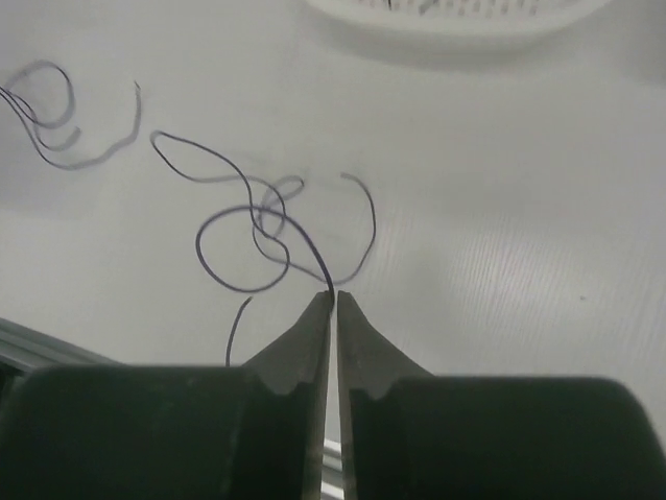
### What is the depth value of pixel [320, 197]?
A. 36.6 cm B. 22.5 cm C. 59.5 cm
A

### how far pixel [142, 101] from pixel [320, 197]
A. 14.6 cm B. 31.1 cm C. 21.3 cm
C

### Where along the depth axis is pixel [87, 24], counting from the camera?
A. 82.0 cm B. 22.0 cm C. 11.4 cm D. 42.5 cm
D

### Could you figure out which of pixel [423, 454] and pixel [527, 175] is farther away?
A. pixel [423, 454] B. pixel [527, 175]
B

### Camera distance of pixel [142, 101]?
A. 14.2 cm B. 69.6 cm C. 24.2 cm D. 41.0 cm
D

